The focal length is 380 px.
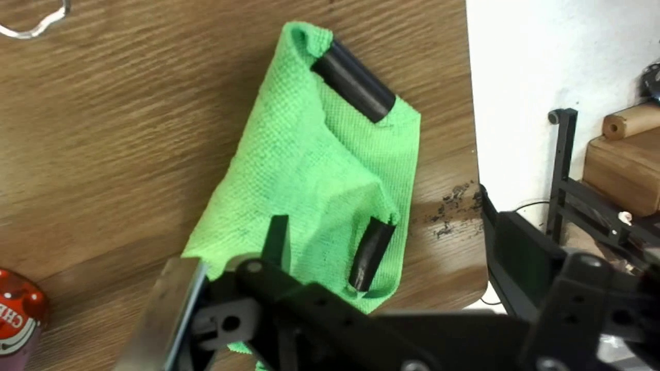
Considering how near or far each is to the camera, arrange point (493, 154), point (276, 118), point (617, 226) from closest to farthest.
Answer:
point (276, 118) < point (617, 226) < point (493, 154)

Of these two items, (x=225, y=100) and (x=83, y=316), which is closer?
(x=225, y=100)

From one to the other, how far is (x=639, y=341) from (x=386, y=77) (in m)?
0.155

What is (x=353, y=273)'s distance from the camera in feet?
0.785

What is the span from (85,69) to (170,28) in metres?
0.044

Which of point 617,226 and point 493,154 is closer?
point 617,226

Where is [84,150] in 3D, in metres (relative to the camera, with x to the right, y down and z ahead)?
(-0.125, -0.018, 0.192)

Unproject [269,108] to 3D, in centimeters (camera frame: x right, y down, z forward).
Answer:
(-2.8, -3.6, 17.5)

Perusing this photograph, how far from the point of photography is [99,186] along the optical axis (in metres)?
0.203

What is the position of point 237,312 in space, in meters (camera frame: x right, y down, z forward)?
(-0.028, 0.037, 0.112)

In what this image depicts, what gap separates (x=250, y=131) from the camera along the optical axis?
0.181 m

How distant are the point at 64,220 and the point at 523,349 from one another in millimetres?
227

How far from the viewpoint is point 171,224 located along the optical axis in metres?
0.223

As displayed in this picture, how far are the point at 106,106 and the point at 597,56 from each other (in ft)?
4.012

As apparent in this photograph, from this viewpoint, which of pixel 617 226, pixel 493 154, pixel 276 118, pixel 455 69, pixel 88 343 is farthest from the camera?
pixel 493 154

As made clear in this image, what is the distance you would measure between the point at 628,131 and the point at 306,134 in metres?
1.200

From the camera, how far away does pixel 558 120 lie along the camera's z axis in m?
1.064

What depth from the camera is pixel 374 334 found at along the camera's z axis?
78 mm

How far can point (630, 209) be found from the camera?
1.003 meters

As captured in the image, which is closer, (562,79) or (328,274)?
(328,274)

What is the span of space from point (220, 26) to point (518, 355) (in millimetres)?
175

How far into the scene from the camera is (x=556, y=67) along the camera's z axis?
101.7 centimetres

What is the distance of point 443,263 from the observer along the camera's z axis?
0.281 m
